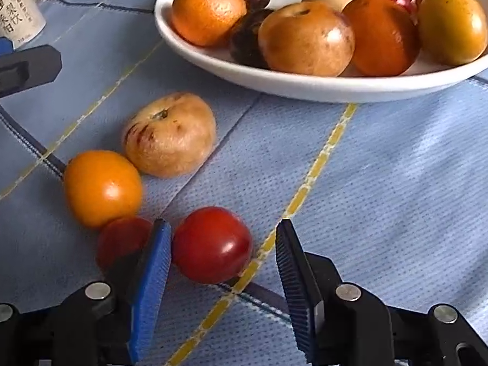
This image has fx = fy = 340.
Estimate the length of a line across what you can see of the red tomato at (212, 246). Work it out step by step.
True size ≈ 2.9 cm
Opposite edges: (212, 206), (212, 284)
Size in pixels = 284 - 206 = 78 px
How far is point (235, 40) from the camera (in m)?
0.183
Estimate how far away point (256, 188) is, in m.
0.155
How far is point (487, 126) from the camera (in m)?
0.142
